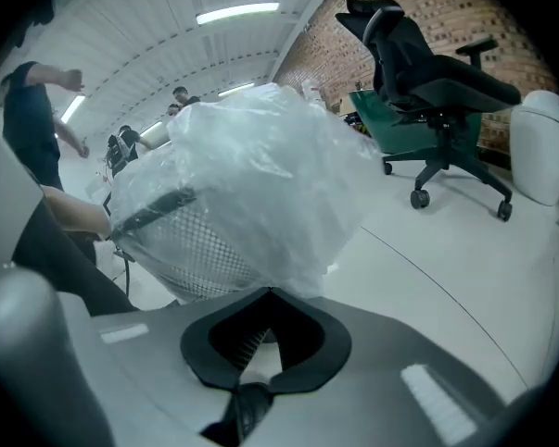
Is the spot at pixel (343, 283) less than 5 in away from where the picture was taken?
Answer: no
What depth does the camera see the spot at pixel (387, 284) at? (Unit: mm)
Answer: Looks like 231 mm.
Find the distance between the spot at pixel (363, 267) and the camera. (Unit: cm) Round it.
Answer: 28 cm from the camera.
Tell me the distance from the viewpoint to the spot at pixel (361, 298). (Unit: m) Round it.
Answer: Its depth is about 0.23 m.
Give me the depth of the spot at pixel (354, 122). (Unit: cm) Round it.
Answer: Approximately 142 cm.
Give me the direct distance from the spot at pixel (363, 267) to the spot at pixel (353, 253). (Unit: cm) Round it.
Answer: ~5 cm
